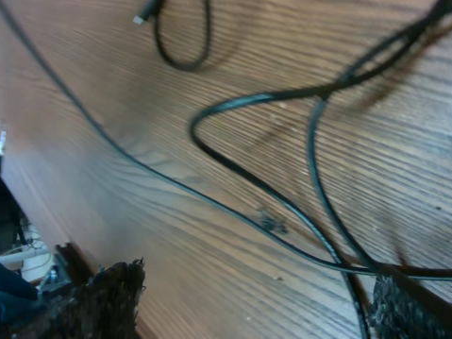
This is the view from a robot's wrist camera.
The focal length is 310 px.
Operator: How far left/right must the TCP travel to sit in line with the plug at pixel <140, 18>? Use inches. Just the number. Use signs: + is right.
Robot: -4.8
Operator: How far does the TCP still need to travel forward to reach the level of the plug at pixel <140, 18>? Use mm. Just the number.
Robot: 270
